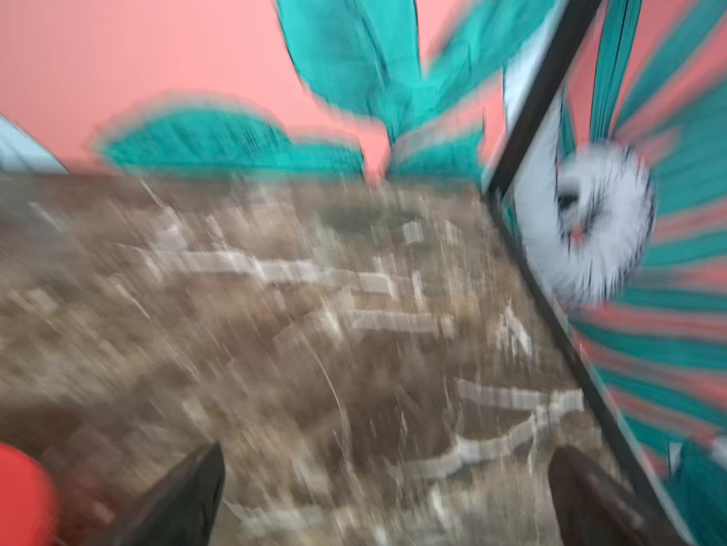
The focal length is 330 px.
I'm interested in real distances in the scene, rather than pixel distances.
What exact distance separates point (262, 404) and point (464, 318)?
0.633 feet

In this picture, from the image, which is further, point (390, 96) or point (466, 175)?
point (466, 175)

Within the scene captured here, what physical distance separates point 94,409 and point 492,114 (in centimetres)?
48.2

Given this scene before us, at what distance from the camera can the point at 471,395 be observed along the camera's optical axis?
26.8 centimetres

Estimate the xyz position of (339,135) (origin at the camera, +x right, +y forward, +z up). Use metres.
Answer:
(-0.028, 0.405, 0.157)

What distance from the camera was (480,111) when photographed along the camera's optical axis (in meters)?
0.410

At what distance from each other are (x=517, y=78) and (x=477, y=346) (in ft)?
1.025

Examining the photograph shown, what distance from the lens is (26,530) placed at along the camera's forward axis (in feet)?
0.525

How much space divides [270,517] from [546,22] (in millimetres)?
502

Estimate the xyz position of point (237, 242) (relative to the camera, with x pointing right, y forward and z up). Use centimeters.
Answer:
(-12.8, 34.7, 2.9)

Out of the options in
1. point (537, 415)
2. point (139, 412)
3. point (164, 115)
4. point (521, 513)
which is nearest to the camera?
point (521, 513)

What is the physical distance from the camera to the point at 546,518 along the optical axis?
21.8cm

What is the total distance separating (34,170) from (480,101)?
512mm

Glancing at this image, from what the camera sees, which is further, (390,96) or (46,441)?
(390,96)

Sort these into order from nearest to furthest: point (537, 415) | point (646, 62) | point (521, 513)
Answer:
point (521, 513), point (537, 415), point (646, 62)

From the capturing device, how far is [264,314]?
298 mm

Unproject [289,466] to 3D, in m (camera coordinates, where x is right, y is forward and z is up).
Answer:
(-0.049, 0.226, -0.122)

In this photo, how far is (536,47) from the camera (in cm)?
36.8

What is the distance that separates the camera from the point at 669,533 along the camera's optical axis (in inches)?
2.30

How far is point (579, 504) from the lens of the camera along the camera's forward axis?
0.075m

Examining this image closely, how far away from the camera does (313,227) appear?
0.372 meters

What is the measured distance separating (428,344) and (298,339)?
0.114 m

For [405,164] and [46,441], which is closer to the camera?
[46,441]
